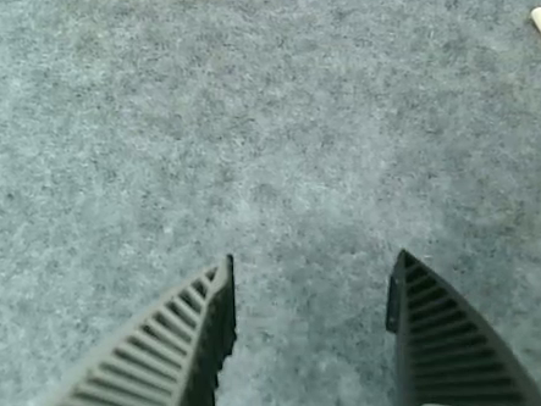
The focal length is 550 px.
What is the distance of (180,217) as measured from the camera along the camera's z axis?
194 millimetres

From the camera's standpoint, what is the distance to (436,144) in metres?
0.196

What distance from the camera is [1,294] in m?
0.189

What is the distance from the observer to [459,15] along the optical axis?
213 millimetres

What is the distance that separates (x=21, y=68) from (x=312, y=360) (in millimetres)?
155

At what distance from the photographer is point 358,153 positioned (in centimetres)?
19.7

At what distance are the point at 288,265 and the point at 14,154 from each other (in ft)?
0.356

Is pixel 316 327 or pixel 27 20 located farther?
pixel 27 20

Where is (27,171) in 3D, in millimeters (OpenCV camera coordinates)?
(-87, -12, 203)

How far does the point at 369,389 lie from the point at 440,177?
0.248 ft

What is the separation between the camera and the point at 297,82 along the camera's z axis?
208mm

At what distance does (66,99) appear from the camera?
21.2 cm

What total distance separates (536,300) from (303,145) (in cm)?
9.3

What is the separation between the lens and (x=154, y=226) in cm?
19.3

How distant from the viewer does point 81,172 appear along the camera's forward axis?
20.2 centimetres

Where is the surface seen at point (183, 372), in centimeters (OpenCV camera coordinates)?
(-1.4, 2.7, 9.1)

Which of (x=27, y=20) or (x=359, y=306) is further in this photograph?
(x=27, y=20)

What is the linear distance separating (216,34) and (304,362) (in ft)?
0.421

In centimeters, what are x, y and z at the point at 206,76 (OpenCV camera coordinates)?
(-2.4, -4.9, 21.1)

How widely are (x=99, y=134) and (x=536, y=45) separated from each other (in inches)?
6.67
